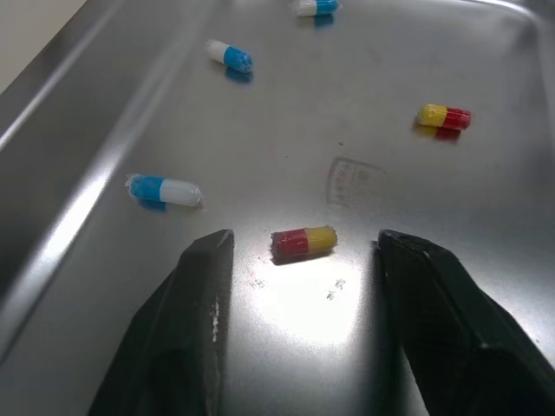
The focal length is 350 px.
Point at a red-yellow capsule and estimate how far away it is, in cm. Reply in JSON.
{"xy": [299, 242], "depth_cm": 10.0}
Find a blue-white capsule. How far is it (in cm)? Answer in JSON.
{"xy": [238, 60], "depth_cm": 13.7}
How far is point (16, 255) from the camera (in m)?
0.10
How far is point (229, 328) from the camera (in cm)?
9.3
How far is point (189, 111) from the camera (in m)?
0.13
